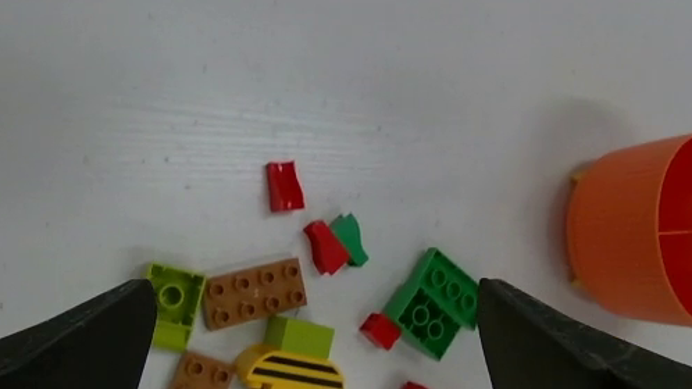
Input: With 12 o'clock as straight ahead, which is closer to the direction of the orange divided bowl at x=670, y=217 for a viewer in front of the camera looking back at it: 3 o'clock or 9 o'clock?
Output: 9 o'clock
Input: If the camera pans steadily, which direction, left or right, keeps the orange divided bowl at x=670, y=217 in view the longest?
Output: Right
